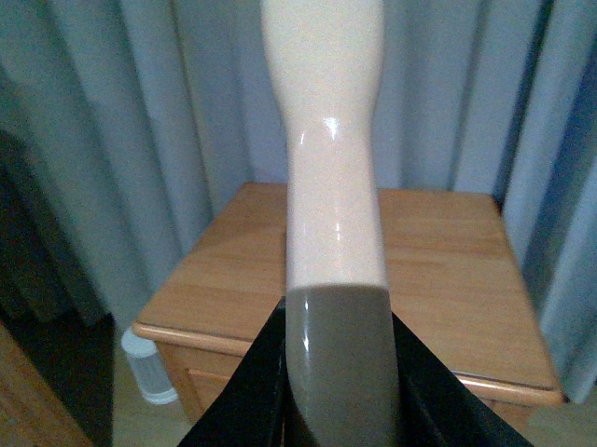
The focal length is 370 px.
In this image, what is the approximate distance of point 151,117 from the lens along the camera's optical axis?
0.659 m

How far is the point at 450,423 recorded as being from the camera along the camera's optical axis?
0.197 ft

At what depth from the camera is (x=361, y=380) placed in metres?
0.069

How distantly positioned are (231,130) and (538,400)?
62.3 centimetres

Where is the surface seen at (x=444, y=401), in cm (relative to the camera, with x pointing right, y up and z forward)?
(2.5, -3.0, 6.4)

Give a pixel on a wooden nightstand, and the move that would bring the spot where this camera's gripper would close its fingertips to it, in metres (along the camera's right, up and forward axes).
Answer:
(448, 261), offset (0.208, -0.026, 0.432)

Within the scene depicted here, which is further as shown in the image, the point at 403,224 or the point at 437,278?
the point at 403,224

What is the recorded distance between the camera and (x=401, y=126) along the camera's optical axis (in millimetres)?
644

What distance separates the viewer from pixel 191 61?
0.644m

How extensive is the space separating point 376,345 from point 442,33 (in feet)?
1.963

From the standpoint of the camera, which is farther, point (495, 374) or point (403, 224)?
point (403, 224)

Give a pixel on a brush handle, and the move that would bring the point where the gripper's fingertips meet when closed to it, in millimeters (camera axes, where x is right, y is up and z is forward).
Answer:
(335, 215), offset (0, 25, -18)

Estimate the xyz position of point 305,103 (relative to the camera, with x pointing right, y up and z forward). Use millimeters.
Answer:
(2, 32, 96)

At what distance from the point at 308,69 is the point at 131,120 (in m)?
0.661

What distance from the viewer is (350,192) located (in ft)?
0.281

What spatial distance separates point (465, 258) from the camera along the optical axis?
0.537m

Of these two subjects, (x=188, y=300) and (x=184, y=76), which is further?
(x=184, y=76)

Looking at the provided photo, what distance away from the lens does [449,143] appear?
2.066 ft

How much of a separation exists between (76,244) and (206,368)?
0.557m

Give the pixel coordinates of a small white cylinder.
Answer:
[149, 368]
